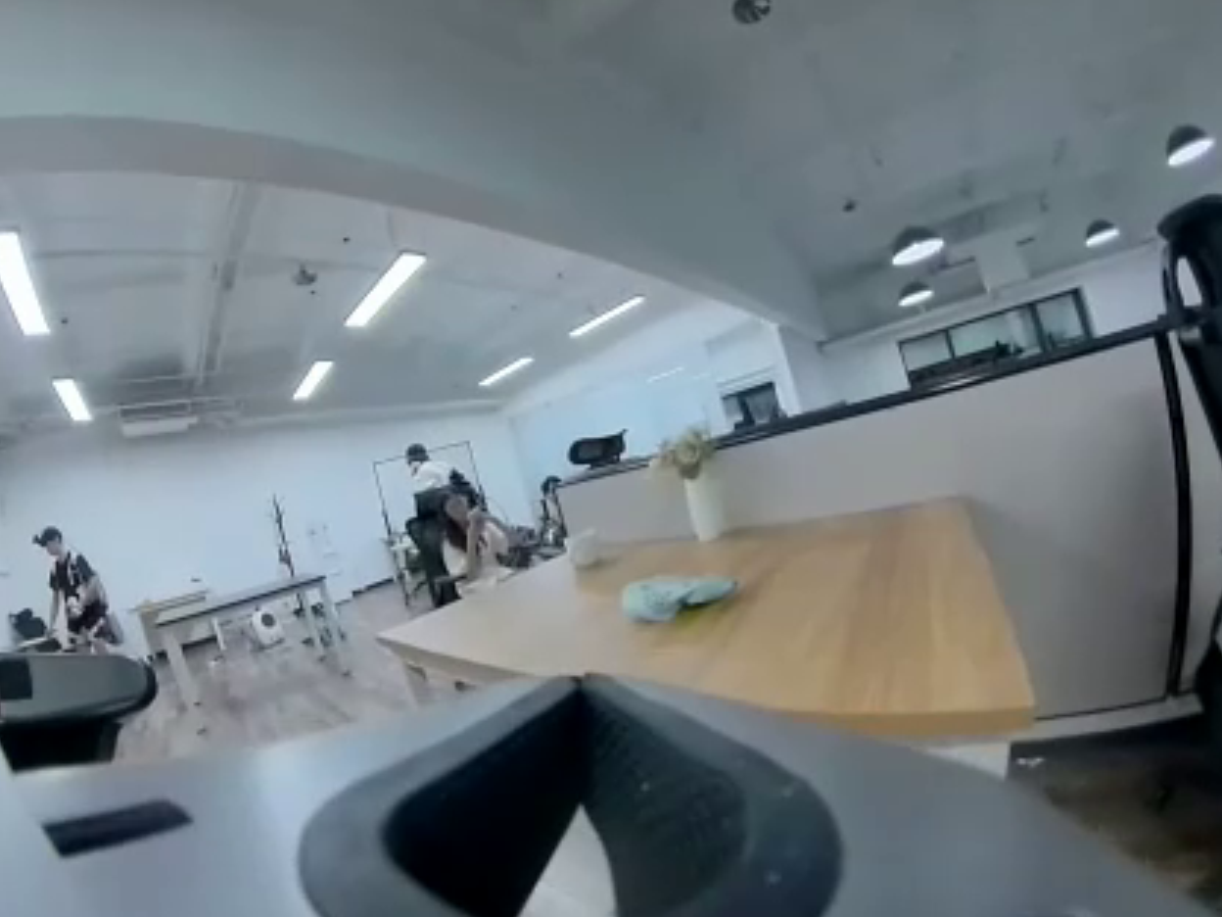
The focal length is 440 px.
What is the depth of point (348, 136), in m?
1.102
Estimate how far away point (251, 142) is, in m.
0.900
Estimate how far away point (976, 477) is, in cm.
78.5
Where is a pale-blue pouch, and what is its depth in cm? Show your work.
Pixel: (674, 592)
Opposite edges: (624, 599), (721, 599)
Span in pixels = 721 − 624 = 97 px
Real span ≈ 16.0 cm
Distance from the camera = focal length × real span ÷ span in pixels = 440 × 16.0 ÷ 97 = 72.6 cm
